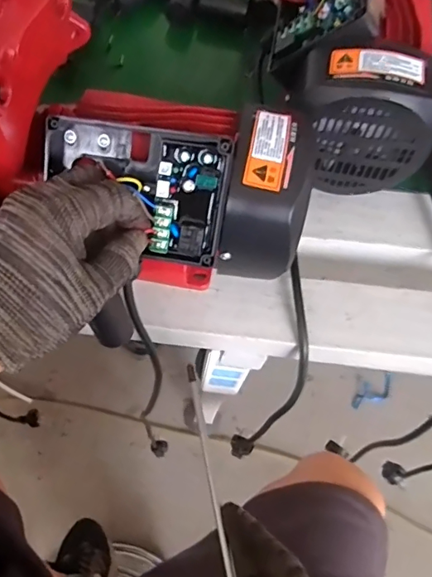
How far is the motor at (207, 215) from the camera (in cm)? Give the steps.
Opposite edges: (41, 169), (312, 169)
Actual size ≈ 20.5 cm
Apparent size = 312 - 41 = 271 px
Focal length ≈ 480 px
Depth = focal length · actual size / apparent size = 480 · 20.5 / 271 = 36.3 cm
